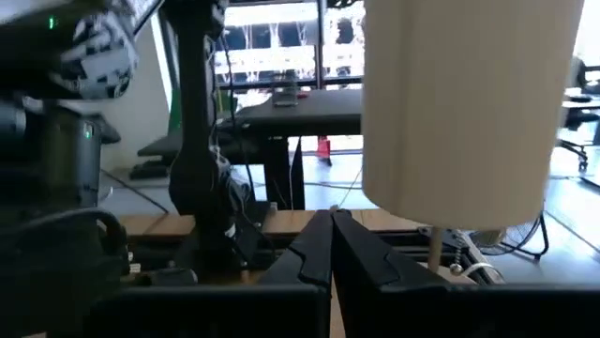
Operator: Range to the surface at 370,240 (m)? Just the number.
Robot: 0.080
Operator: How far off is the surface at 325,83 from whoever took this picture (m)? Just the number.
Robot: 3.382
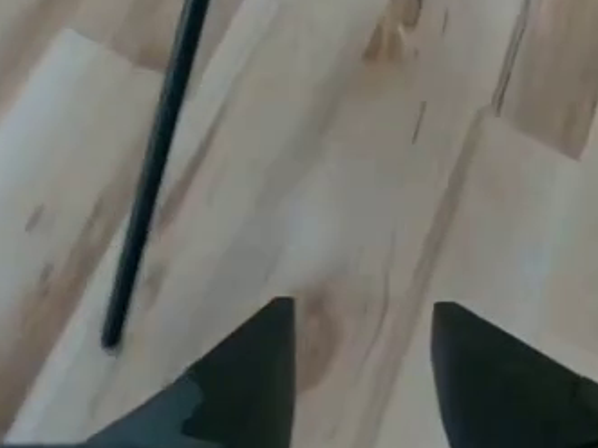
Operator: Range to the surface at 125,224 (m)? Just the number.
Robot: 0.173
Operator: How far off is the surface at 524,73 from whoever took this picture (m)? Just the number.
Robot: 0.212
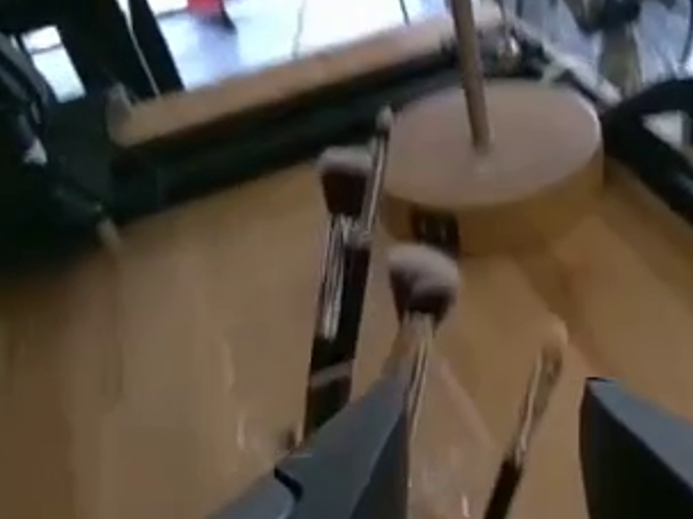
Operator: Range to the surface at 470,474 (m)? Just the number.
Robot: 0.296
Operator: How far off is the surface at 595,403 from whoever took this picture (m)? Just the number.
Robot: 0.094
